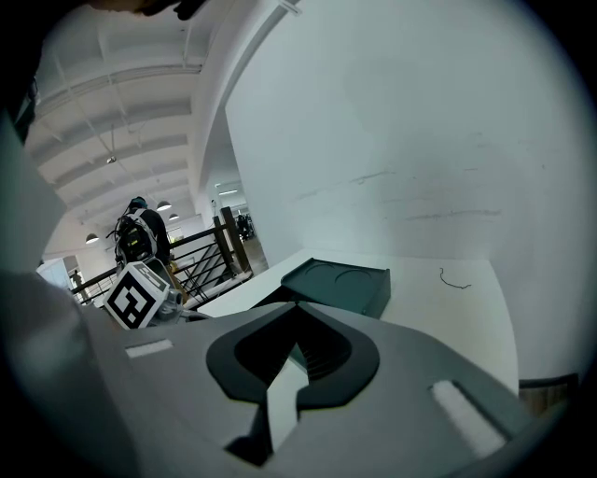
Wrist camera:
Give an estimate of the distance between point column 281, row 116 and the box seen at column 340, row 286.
772 millimetres
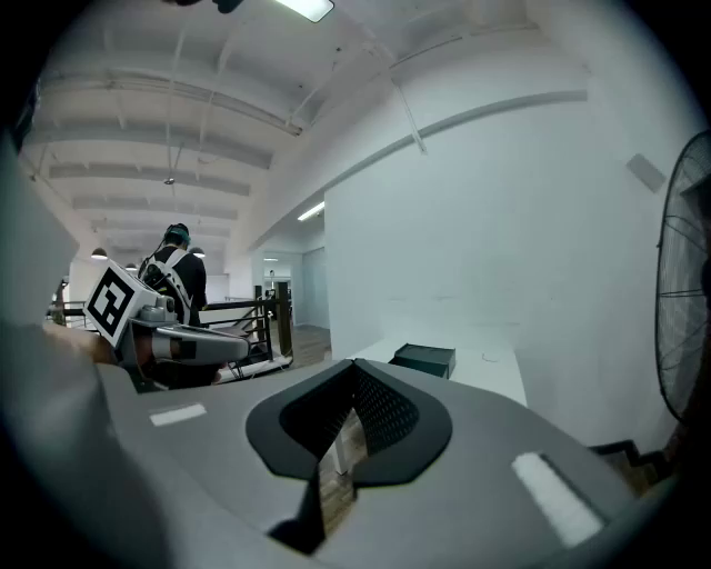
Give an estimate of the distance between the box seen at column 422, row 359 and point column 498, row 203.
833 millimetres
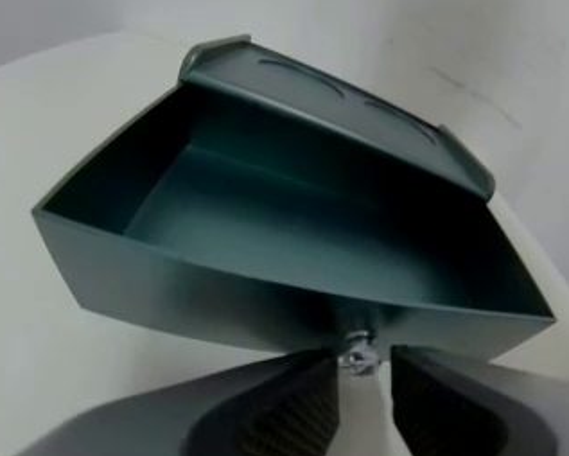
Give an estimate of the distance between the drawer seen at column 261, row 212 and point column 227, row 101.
72 millimetres
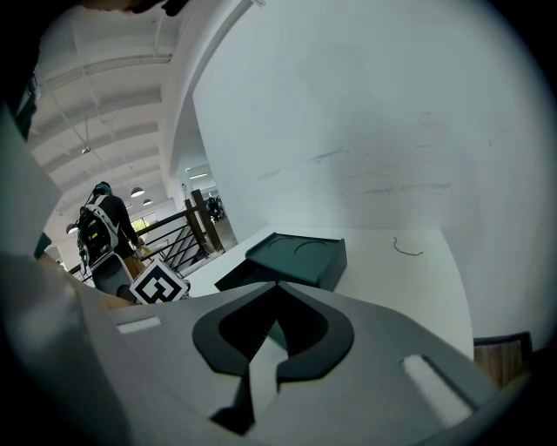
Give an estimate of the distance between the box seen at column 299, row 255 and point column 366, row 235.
268 millimetres
